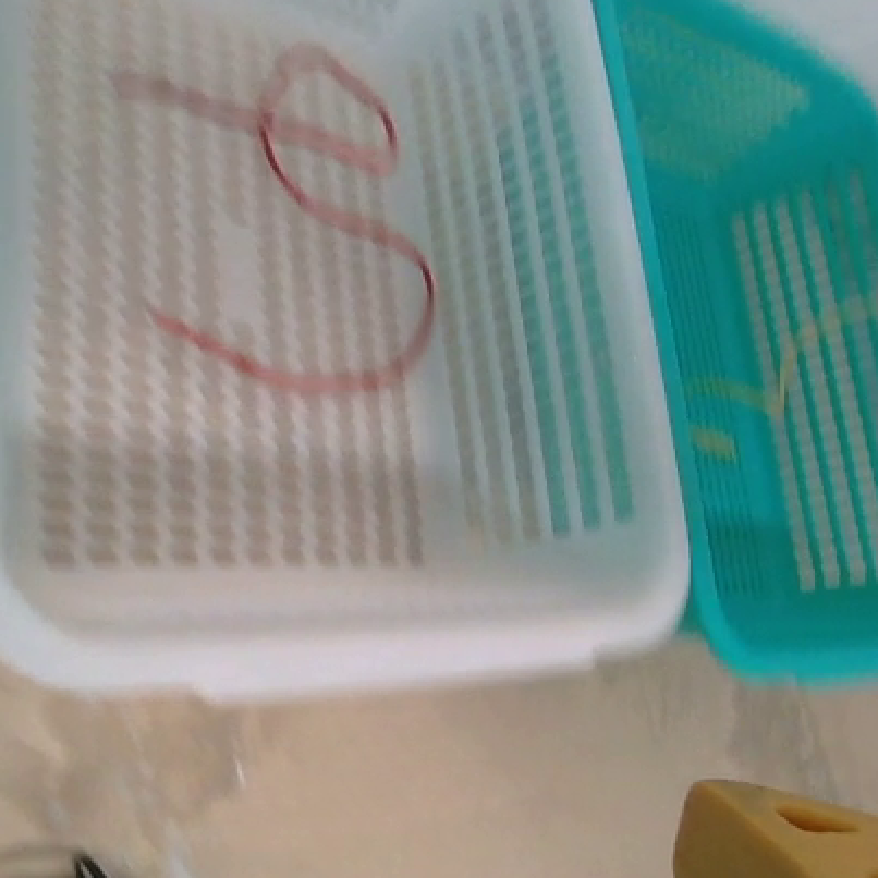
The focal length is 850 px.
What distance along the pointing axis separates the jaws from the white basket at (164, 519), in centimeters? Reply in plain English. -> Looking down the gripper's axis, the fingertips are behind the white basket at (164, 519) by 21.7 cm.
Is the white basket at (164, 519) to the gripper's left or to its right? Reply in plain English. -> To center on the white basket at (164, 519), the arm must translate left.
